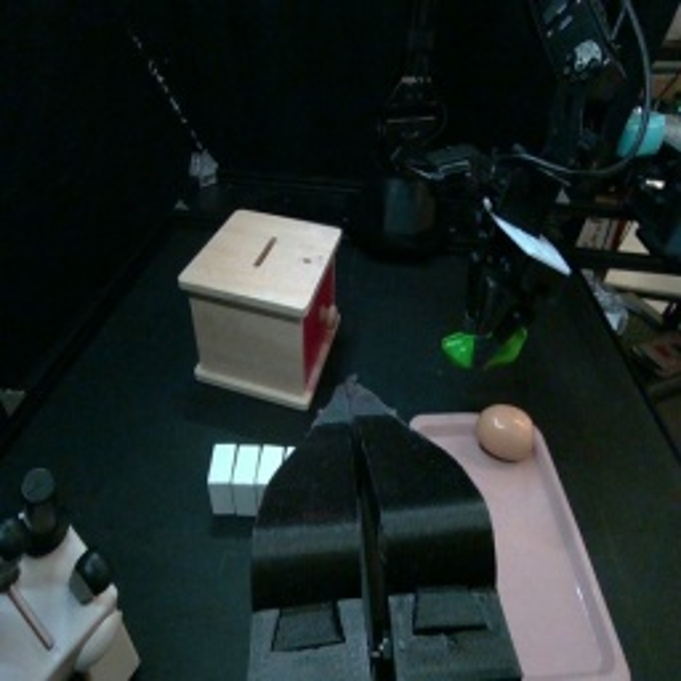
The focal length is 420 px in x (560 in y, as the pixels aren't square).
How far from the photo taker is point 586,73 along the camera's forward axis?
36.2 cm

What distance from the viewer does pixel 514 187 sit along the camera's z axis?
1.339 feet

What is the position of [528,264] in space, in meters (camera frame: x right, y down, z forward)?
(0.179, -0.057, 0.400)

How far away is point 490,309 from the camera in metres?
0.435

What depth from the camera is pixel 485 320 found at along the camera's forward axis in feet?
1.447

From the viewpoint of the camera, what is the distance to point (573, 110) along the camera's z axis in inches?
14.76

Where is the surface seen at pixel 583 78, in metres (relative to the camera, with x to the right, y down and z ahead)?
(0.214, -0.176, 0.364)

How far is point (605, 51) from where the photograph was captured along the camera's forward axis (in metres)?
0.357

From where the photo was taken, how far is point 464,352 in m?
0.457

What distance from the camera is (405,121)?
64.6 cm

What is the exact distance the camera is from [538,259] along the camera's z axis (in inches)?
15.55

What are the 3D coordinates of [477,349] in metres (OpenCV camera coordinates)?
(0.147, 0.005, 0.454)
